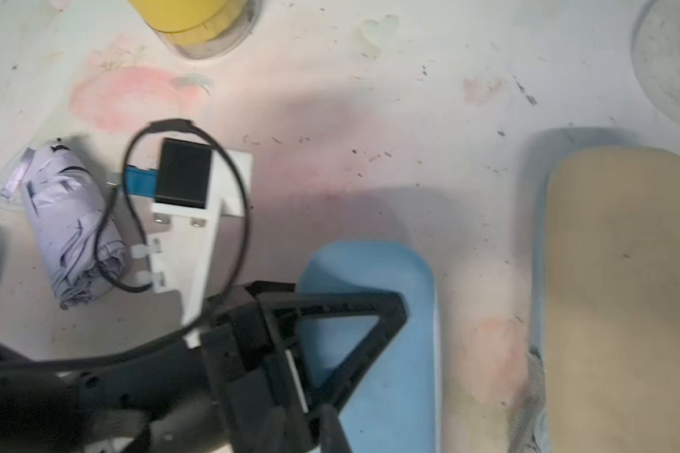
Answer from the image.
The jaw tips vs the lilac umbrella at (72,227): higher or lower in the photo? lower
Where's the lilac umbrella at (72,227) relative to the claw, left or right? left
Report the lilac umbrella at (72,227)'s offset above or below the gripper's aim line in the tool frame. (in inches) 3.0 down
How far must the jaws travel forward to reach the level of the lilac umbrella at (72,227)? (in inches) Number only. 8.7
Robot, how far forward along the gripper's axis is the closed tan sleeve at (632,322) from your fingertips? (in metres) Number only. 0.088
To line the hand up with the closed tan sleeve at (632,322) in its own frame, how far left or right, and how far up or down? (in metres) 0.171 right; 0.049 down
